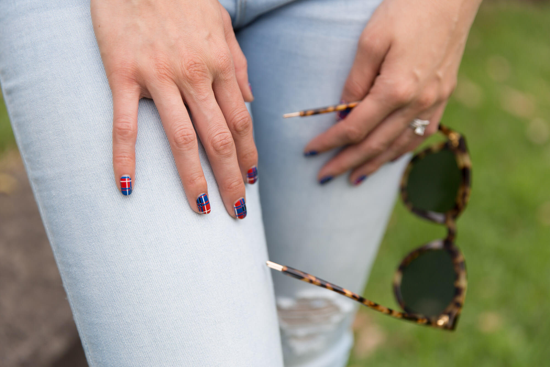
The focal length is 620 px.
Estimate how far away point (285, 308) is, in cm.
51.1
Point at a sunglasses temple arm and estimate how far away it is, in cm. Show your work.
Pixel: (343, 292)
Endpoints: (266, 262), (426, 323)
Size in the image = sqrt((426 - 266)^2 + (323 - 262)^2) = 171 px
True size: about 11.0 cm
Depth = focal length * true size / size in the image = 620 * 11.0 / 171 = 39.9 cm
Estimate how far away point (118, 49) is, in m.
0.348
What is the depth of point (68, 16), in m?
0.362
